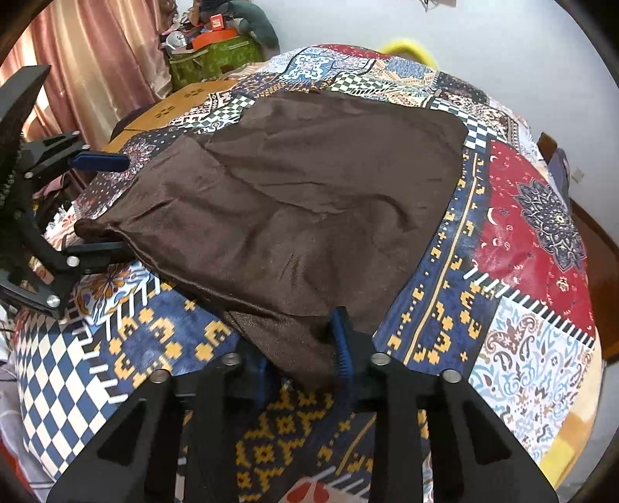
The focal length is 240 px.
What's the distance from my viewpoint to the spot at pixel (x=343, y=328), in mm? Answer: 95 millimetres
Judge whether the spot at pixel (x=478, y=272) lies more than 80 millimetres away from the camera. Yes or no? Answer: yes
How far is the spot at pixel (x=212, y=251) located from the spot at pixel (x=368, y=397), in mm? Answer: 107 millimetres
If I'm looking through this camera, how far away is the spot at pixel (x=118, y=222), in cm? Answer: 14.5 centimetres
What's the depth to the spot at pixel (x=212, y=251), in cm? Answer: 12.8 centimetres
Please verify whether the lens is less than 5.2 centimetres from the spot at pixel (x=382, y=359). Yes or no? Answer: no
